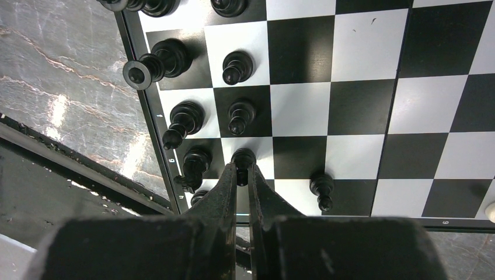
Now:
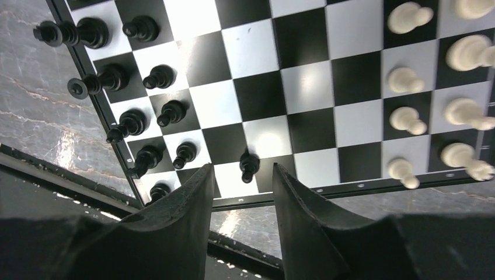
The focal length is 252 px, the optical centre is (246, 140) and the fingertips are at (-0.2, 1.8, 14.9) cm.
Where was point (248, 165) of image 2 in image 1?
[322, 186]
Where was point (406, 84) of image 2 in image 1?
out of view
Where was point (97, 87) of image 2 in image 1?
[159, 73]
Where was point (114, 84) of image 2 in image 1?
[174, 68]
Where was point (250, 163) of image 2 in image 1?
[325, 183]
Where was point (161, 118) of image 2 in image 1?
[235, 124]
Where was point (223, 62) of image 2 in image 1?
[325, 58]
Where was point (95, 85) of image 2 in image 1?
[157, 70]
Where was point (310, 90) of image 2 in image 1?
[425, 109]
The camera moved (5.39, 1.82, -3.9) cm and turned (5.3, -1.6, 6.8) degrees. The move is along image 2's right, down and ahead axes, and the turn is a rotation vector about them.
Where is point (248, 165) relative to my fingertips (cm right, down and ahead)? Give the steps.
Same point in image 1: (322, 186)
Lens distortion: small
Corrected for the turn = (322, 186) rotated by (-5.3, 1.6, -6.8) degrees = (338, 201)
Disparity in x = 338 − 248 = 90 px
Pixels from centre = 338 − 246 = 92 px
Depth = (focal length × move right − pixels from centre × move ahead) ÷ disparity = (252 × 5.39 − 92 × (-3.9)) ÷ 90 = (1358.28 − (-358.8)) ÷ 90 = 1717.08 ÷ 90 = 19.1 cm
Right of the camera = (x − centre x) × depth ÷ focal length = (248 − 246) × 19.1 ÷ 252 = 0.2 cm
Down from the camera = (y − centre y) × depth ÷ focal length = (165 − 140) × 19.1 ÷ 252 = 1.9 cm
From the fingertips = (right, down, depth) − fingertips = (0.2, 1.9, 19.1) − (-0.2, 1.8, 14.9) = (0.4, 0.1, 4.2) cm
Between the fingers? no
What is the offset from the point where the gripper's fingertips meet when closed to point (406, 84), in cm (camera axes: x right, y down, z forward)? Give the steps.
Same point in image 1: out of view, so can't triangulate
Depth ≈ 14.7 cm
Right of the camera = (x − centre x) × depth ÷ focal length = (406 − 246) × 14.7 ÷ 252 = 9.3 cm
Down from the camera = (y − centre y) × depth ÷ focal length = (84 − 140) × 14.7 ÷ 252 = -3.3 cm
From the fingertips = (right, down, depth) − fingertips = (9.3, -3.3, 14.7) − (-0.2, 1.8, 14.9) = (9.5, -5.1, -0.2) cm
Between the fingers? no
